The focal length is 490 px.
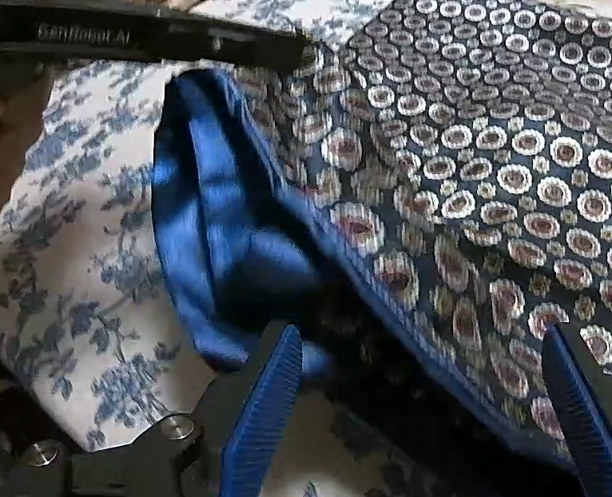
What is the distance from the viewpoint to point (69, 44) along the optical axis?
133 mm

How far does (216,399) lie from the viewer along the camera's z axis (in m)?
0.093

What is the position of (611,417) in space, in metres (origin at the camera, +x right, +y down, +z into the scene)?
(0.052, 0.031, 0.073)

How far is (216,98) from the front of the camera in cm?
15.8

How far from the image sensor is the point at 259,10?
43.6cm

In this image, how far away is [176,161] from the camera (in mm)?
166

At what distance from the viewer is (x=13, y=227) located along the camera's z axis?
25.3 centimetres

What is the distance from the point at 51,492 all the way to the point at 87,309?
152 millimetres

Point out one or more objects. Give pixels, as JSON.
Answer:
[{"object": "garment", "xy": [585, 156]}]

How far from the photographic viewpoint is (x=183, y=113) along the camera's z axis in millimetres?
159

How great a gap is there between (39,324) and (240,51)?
151 millimetres

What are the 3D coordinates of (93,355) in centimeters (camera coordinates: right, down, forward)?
(-9.0, 4.5, 19.5)

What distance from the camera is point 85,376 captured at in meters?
0.189
